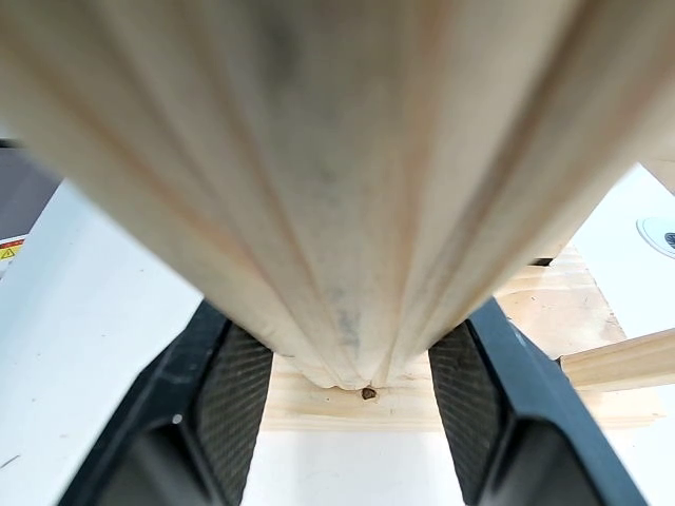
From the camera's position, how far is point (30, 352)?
7.63 inches

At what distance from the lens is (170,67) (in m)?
0.036

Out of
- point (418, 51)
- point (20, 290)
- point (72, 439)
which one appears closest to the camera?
point (418, 51)

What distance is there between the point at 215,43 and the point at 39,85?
0.076 feet

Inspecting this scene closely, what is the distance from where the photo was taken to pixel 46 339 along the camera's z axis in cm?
19.9

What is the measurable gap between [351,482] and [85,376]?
164 mm

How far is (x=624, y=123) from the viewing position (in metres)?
0.041

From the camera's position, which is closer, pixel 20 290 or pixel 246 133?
pixel 246 133

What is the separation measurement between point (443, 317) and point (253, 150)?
0.047m

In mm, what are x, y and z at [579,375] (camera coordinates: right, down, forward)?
(127, 63, 175)

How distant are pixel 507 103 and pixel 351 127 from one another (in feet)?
0.062

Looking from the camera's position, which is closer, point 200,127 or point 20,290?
point 200,127

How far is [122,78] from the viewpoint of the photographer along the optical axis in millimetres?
39

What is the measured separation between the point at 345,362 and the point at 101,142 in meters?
0.063

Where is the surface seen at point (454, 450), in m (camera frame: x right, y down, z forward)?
(0.024, 0.042, 0.072)

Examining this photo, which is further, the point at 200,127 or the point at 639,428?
the point at 639,428

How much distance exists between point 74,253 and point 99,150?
0.255 m

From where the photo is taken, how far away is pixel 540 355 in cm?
6.0

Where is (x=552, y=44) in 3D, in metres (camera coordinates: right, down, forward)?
(0.022, -0.023, 0.034)

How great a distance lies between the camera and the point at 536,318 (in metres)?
0.211

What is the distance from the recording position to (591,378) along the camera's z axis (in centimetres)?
17.0

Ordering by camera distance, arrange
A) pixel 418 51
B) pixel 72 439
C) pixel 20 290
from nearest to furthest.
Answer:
pixel 418 51 → pixel 72 439 → pixel 20 290

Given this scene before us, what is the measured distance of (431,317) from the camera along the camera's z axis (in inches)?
2.53
